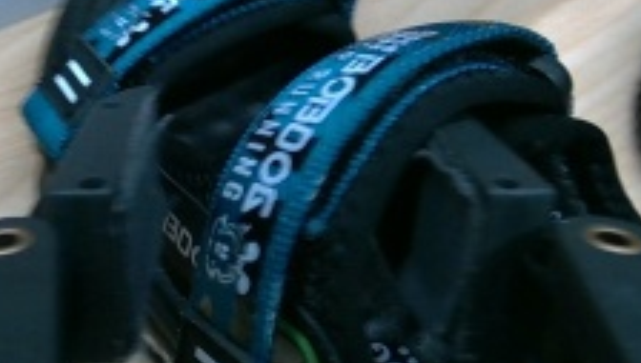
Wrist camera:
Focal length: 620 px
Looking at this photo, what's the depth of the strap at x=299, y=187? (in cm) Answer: 7.9 cm
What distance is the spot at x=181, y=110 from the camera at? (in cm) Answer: 11.2 cm
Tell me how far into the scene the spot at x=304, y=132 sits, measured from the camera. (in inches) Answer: 3.2 in
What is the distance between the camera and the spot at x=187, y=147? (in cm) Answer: 10.5 cm
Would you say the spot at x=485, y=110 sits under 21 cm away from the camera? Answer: Yes
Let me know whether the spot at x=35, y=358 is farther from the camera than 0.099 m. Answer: No
